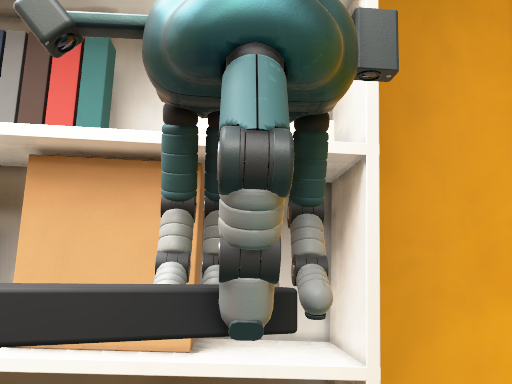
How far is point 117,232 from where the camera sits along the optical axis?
1327 mm

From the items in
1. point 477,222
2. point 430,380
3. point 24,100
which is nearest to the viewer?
point 24,100

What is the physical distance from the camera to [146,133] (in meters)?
1.268

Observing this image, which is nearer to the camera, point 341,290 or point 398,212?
point 341,290

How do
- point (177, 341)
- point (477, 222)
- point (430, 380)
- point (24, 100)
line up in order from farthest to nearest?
point (477, 222)
point (430, 380)
point (24, 100)
point (177, 341)

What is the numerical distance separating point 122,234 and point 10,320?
4.027ft

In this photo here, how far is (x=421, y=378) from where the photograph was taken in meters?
1.671

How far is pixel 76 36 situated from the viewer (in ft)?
0.709

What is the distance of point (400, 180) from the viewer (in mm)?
1786

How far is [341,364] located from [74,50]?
50.03 inches

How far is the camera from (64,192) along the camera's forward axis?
52.56 inches

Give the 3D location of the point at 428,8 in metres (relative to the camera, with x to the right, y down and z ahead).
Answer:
(0.710, -0.755, 1.915)

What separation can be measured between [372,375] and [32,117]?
4.171 ft

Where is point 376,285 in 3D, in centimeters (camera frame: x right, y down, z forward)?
(32.2, 25.0, 124.4)

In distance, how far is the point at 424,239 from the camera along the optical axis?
1.755m

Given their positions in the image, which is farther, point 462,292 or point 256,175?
point 462,292

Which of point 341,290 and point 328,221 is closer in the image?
point 341,290

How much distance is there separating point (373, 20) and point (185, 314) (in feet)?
0.516

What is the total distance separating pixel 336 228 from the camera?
160.2 centimetres

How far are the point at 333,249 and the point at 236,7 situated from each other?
4.950 feet

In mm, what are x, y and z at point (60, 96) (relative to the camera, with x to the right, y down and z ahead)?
(-631, -308, 1503)

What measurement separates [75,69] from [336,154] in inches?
35.19

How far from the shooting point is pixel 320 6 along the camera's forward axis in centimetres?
18.4
